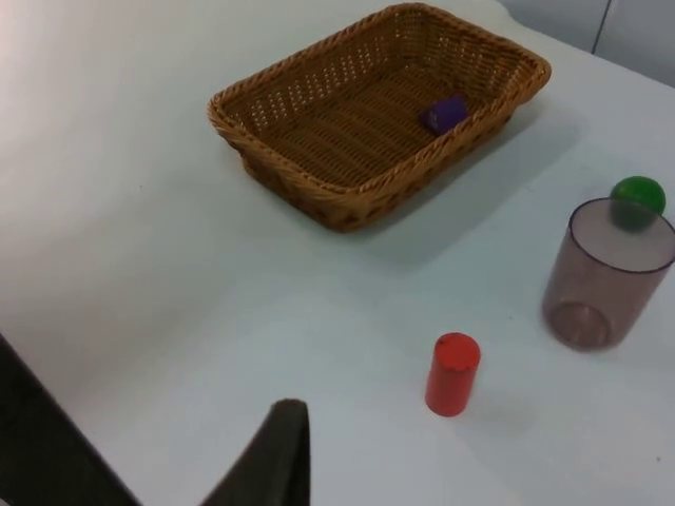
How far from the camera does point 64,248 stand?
545 mm

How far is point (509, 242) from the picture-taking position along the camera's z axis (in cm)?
55.1

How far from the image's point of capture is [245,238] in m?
0.55

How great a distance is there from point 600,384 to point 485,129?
0.874 ft

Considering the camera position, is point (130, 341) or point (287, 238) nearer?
point (130, 341)

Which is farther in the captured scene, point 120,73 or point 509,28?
point 509,28

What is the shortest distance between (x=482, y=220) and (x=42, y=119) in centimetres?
45.3

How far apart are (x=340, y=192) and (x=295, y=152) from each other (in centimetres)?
13.5

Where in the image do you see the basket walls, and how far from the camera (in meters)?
(315, 196), 0.508 meters

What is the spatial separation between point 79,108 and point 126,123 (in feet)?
0.20

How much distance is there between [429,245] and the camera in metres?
0.55

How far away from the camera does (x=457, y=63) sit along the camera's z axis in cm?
68.3

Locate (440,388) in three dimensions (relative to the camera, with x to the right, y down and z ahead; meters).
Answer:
(0.067, 0.076, 0.415)

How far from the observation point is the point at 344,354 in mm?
474

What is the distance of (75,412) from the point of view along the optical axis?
1.450 feet

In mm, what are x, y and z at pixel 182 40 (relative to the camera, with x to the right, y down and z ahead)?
(-183, -276, 772)

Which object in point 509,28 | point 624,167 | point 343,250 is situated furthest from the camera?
point 509,28

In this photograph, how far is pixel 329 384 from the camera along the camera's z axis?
0.46 m
